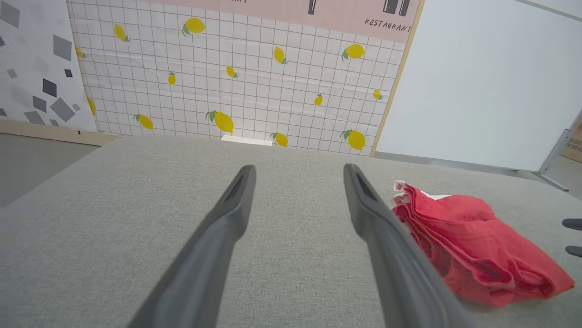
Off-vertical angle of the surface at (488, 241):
61 deg
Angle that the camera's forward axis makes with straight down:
59 deg
